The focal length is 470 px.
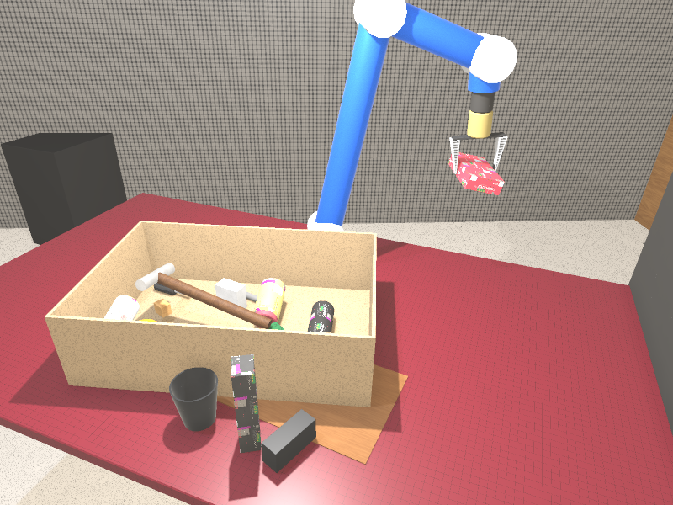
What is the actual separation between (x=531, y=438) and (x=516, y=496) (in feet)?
0.418

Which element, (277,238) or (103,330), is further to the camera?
(277,238)

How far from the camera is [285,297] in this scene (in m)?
1.213

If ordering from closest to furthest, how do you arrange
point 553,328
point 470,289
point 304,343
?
point 304,343
point 553,328
point 470,289

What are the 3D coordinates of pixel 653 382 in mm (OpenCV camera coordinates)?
(658, 270, 983)

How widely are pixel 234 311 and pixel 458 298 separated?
575 mm

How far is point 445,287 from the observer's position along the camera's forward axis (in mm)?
1276

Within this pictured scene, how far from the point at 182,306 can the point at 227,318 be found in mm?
127

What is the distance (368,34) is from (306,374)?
2.332 ft

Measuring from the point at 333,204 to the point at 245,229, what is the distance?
0.230 m

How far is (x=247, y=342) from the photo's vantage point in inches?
33.52

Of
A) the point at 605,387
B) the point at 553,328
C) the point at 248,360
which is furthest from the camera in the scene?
the point at 553,328

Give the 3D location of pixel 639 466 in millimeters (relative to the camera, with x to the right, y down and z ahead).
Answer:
(519, 366, 809)

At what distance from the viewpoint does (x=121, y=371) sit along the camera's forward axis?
0.912m

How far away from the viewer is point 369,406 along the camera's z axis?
0.908m

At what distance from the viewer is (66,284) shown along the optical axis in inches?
49.40

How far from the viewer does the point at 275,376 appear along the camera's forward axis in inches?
34.94

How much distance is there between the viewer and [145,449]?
0.821 m

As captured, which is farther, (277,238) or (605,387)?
(277,238)

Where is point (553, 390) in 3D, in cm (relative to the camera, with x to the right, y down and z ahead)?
(44.1, 27.9, 95.9)

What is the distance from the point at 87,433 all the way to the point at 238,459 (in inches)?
11.15

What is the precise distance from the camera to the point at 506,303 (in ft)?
3.994

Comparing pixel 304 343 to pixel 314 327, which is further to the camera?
pixel 314 327
